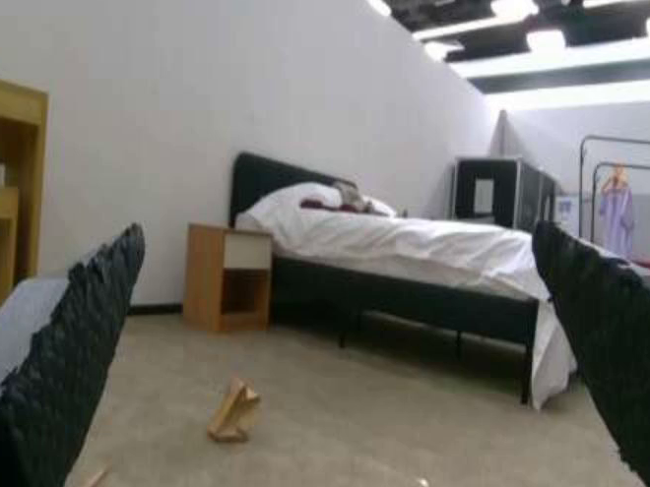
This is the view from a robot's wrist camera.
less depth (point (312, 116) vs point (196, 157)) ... point (196, 157)
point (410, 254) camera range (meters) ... 2.37
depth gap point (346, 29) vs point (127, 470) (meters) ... 3.09
